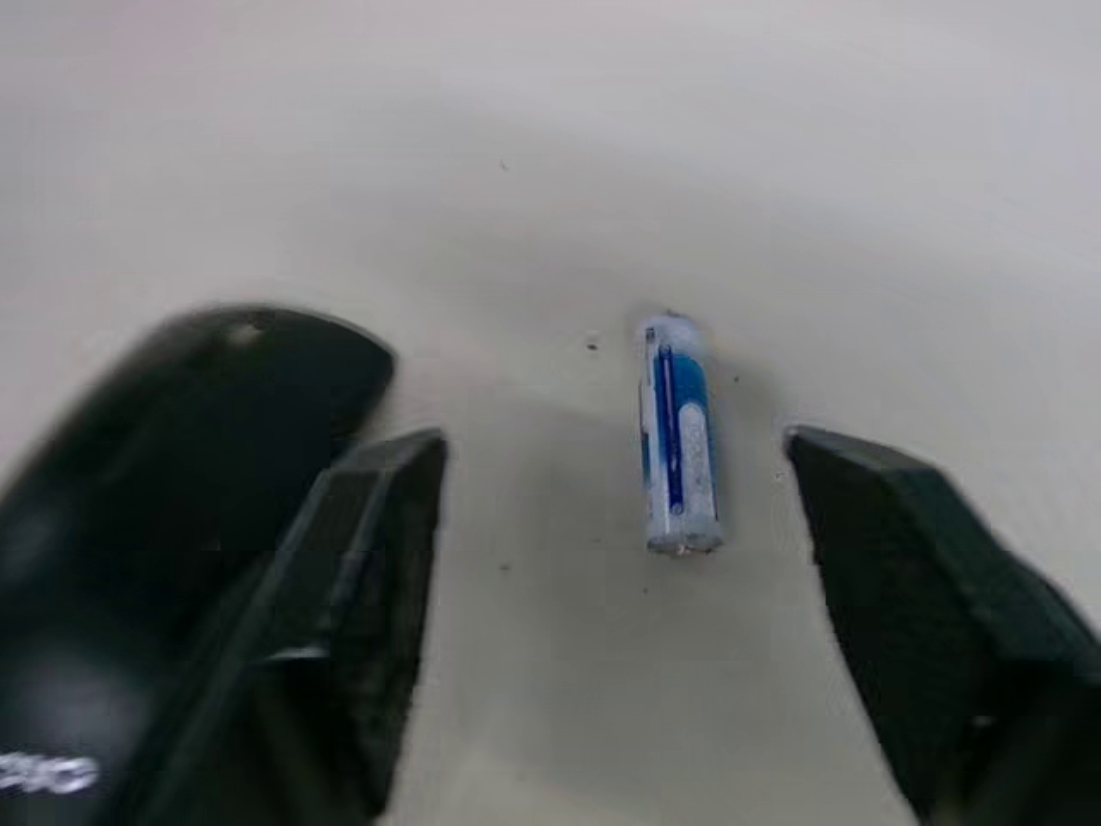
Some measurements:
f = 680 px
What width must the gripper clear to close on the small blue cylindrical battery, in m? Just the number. 0.013
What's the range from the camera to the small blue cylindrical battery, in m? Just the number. 0.124
